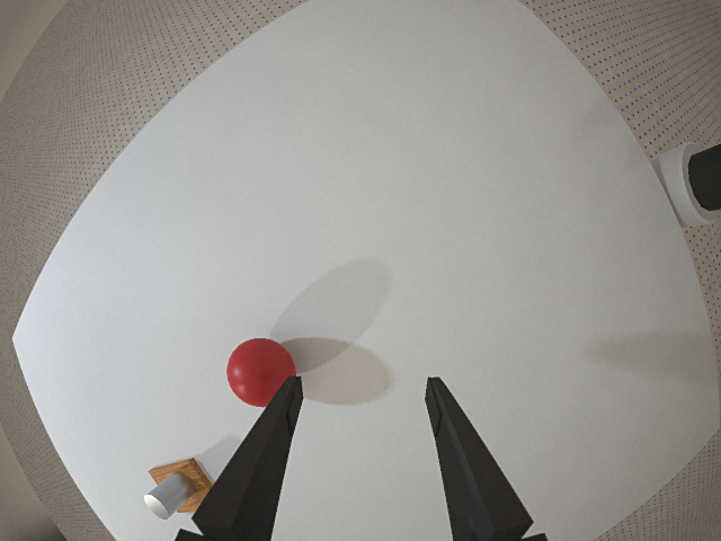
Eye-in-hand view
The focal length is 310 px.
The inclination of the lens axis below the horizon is 81°.
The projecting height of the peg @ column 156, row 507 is 5.7 cm.
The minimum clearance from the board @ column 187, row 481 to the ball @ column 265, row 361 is 15.3 cm.
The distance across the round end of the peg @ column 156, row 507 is 3.6 cm.
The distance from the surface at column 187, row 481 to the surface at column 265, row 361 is 22.9 cm.
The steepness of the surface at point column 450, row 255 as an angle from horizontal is 0°.
